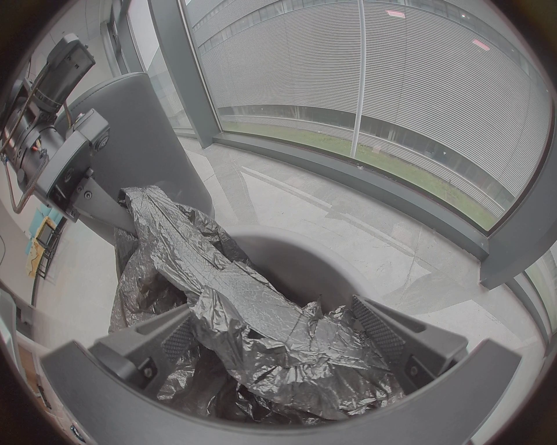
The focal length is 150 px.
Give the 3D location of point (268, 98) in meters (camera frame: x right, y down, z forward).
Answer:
(-0.042, -0.494, 0.488)

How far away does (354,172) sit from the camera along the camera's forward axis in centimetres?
43.6

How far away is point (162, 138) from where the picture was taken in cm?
21.2

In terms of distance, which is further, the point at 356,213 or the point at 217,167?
the point at 217,167

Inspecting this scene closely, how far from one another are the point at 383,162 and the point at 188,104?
3.277ft

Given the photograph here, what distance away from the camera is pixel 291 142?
1.912 feet

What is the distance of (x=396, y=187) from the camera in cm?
37.7

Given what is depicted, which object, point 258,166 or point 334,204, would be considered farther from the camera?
point 258,166

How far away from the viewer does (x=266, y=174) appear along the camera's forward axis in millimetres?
566

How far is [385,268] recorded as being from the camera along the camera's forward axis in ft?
1.015

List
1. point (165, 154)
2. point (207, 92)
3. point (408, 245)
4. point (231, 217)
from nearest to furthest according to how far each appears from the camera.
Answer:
1. point (165, 154)
2. point (408, 245)
3. point (231, 217)
4. point (207, 92)

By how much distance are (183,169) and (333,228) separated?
0.396 m

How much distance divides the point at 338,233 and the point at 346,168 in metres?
0.231

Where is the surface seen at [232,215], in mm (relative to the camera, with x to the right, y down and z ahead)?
(-149, -26, 471)

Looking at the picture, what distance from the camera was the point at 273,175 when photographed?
1.827 feet

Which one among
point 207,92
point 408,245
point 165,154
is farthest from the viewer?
point 207,92

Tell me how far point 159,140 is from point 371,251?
1.712ft

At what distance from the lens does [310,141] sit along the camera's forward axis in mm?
523

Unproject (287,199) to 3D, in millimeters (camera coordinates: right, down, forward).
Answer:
(30, -76, 476)

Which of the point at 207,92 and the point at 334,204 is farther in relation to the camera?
the point at 207,92

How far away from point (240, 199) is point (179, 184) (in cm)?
24.5

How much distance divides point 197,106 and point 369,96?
0.882 m

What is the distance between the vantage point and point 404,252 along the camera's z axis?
1.050ft
